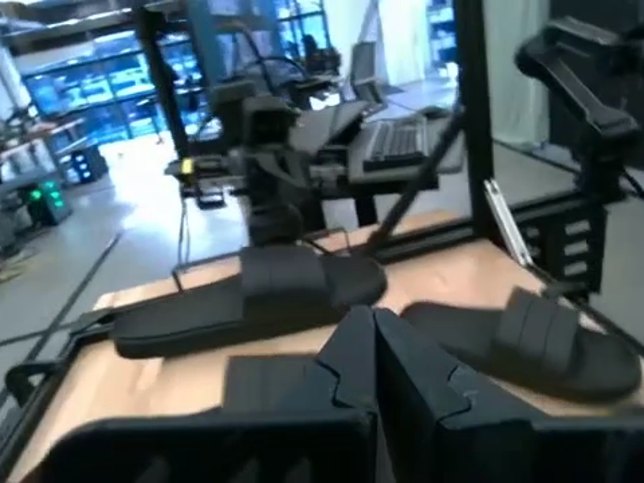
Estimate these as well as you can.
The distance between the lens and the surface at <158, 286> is 0.83 m.
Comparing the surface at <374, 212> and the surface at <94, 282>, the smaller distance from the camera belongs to the surface at <374, 212>.
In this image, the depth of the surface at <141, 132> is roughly 4.67 m.
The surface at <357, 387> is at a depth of 0.07 m.
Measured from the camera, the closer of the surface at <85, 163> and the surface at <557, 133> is the surface at <557, 133>.
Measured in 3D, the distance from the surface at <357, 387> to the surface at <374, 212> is 0.98 m.
